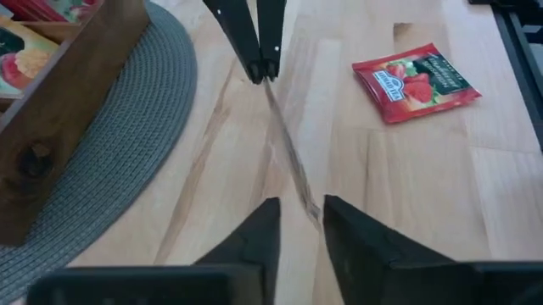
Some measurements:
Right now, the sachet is 3 inches from the gripper tips.
